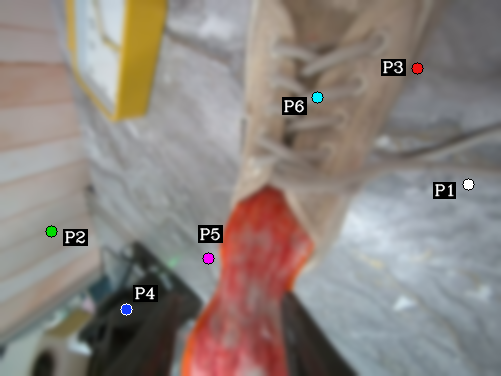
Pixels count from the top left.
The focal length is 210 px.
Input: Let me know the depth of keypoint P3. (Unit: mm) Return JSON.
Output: {"result_mm": 132}
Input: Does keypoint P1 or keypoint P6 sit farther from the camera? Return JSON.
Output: {"result": "keypoint P1"}
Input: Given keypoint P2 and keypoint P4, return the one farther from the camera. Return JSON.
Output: {"result": "keypoint P2"}
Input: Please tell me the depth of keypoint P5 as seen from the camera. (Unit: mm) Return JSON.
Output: {"result_mm": 322}
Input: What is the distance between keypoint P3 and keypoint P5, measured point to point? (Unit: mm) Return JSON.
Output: {"result_mm": 301}
